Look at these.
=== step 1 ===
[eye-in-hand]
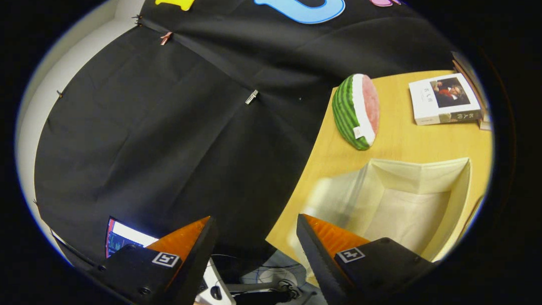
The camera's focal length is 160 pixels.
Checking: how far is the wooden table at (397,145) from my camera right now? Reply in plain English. That's 14.3 inches.
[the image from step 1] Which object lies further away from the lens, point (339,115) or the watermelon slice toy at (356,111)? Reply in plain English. Point (339,115) is the more distant one.
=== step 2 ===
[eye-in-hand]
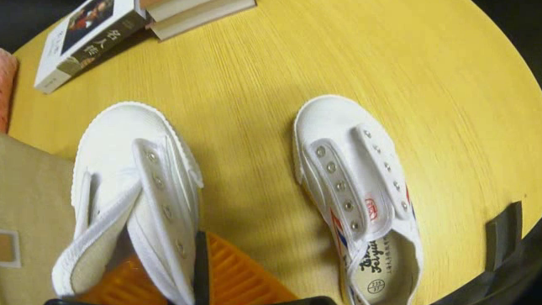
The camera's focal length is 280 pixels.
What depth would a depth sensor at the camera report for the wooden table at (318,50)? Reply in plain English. Roughly 12.4 inches.
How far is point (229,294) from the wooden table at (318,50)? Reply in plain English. Straight line: 12.2 inches.
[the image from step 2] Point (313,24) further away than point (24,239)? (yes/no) Yes.
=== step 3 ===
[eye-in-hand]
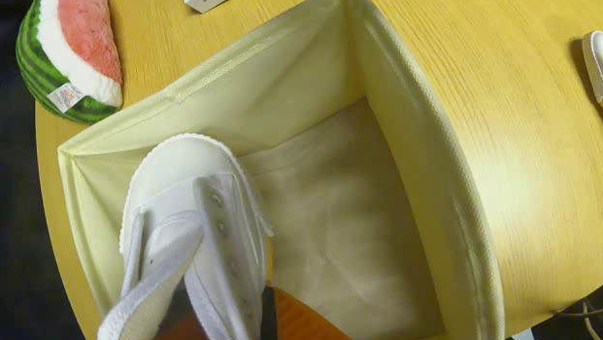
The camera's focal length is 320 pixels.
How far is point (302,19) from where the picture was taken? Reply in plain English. Maybe 5.3 inches.
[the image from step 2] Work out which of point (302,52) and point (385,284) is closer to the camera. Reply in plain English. Point (385,284) is in front.
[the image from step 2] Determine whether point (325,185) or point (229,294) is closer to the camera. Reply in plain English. Pretty sure it's point (229,294).
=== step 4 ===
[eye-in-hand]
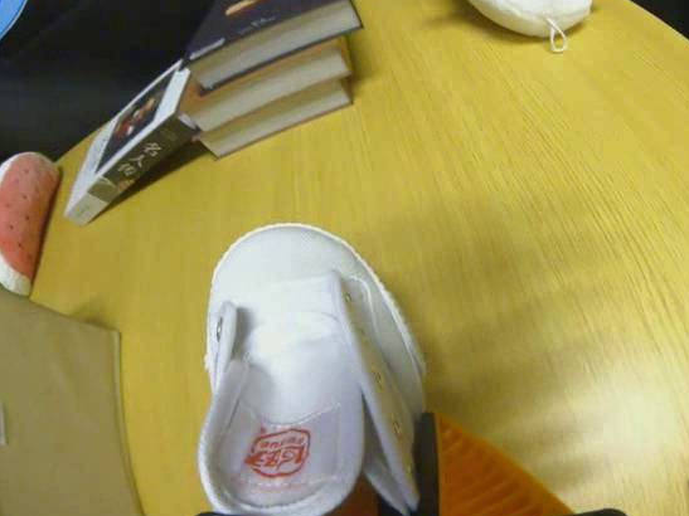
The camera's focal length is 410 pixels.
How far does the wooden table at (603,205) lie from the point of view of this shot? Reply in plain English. 9.2 inches from the camera.
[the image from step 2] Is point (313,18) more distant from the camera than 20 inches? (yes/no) No.
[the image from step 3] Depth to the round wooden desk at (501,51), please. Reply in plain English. Looks like 10.3 inches.
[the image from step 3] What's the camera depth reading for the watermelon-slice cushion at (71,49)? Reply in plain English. Estimated at 11.1 inches.
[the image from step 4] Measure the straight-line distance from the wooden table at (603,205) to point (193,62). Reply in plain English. It's about 14.6 inches.
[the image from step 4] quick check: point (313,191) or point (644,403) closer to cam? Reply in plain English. The nearer one is point (644,403).
